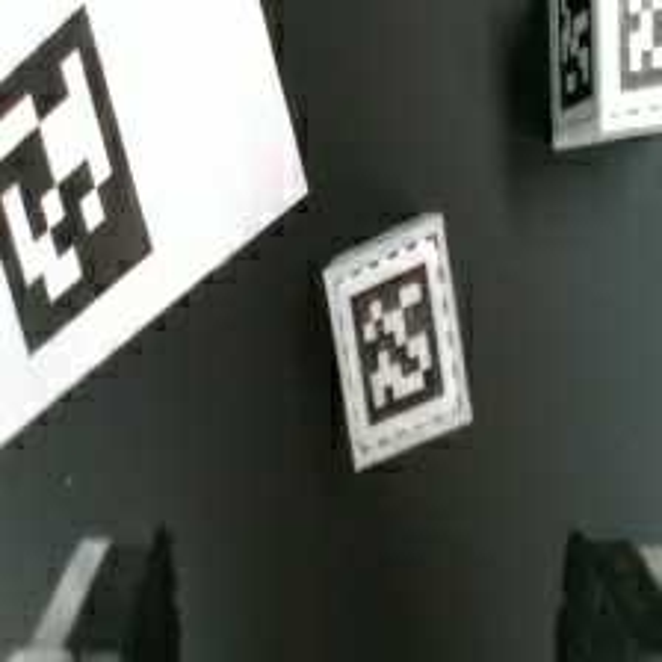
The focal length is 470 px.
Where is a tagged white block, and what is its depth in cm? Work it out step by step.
Position in the image: (391, 299)
Endpoints: (339, 351), (459, 332)
Apparent span = √((459 − 339)² + (351 − 332)²) = 121 px
Actual span ≈ 3.0 cm
Distance = focal length × actual span / apparent span = 470 × 3.0 / 121 = 11.7 cm
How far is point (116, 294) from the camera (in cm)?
15.4
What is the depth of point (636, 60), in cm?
11.0
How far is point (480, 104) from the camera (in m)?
0.142
